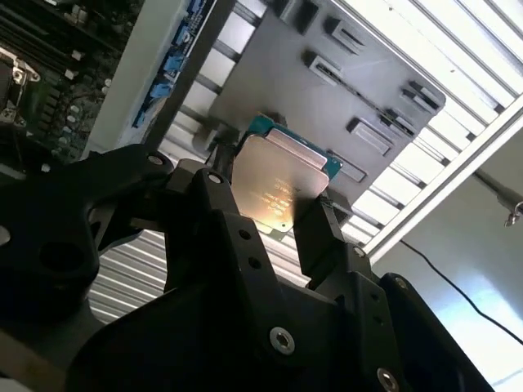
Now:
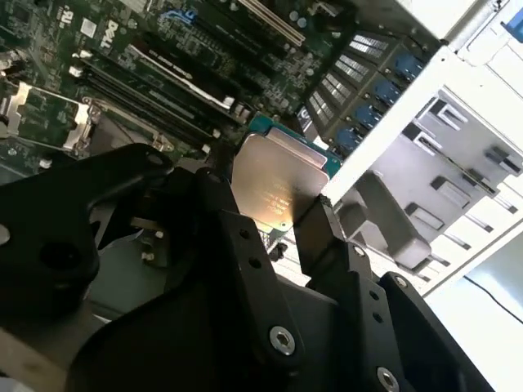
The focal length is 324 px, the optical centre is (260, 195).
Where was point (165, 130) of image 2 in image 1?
[26, 55]
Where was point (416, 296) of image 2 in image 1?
on the gripper
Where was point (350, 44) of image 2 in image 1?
out of view
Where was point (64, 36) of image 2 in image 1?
out of view
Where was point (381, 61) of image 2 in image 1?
out of view
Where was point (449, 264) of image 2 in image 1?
[382, 226]
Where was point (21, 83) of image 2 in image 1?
out of view
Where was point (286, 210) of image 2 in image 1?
moved
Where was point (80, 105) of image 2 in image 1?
out of view
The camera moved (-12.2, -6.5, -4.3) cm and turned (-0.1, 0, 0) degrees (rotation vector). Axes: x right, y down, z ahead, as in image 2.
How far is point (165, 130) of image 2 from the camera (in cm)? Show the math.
Match in image 1: (26, 55)
Lens distortion: small
With the camera's turn undone = (26, 55) rotated by (0.1, 0, 0) degrees = (26, 54)
Parallax in x = 26 − 165 = -139 px
Pixels from centre = 26 − 260 = -234 px
Depth = (focal length × move right − pixels from centre × move ahead) ÷ parallax = (324 × (-12.2) − (-234) × (-4.3)) ÷ (-139) = (-3952.8 − 1006.2) ÷ (-139) = -4959 ÷ (-139) = 35.7 cm
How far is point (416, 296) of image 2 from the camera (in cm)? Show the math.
Match in image 1: it moves with the camera, so can't triangulate
Depth by eye ≈ 10.7 cm
